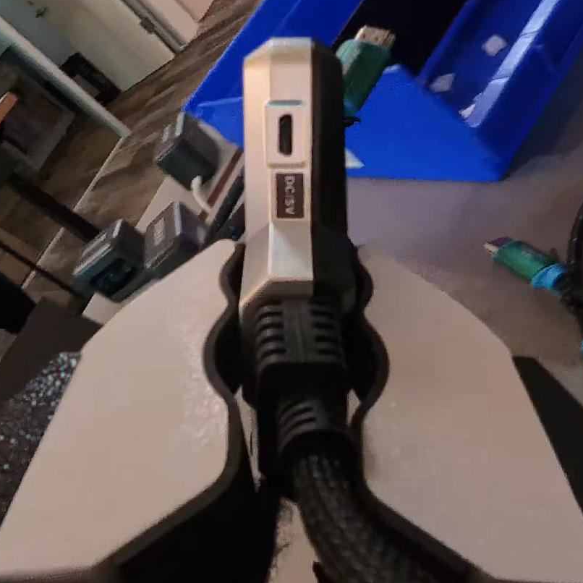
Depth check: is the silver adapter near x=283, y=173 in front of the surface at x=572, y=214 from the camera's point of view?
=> yes
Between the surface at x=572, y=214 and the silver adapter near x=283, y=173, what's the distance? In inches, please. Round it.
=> 9in
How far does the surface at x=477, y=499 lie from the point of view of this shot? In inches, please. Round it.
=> 3in
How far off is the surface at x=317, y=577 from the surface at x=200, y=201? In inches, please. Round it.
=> 18in
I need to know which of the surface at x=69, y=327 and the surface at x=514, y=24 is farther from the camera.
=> the surface at x=69, y=327
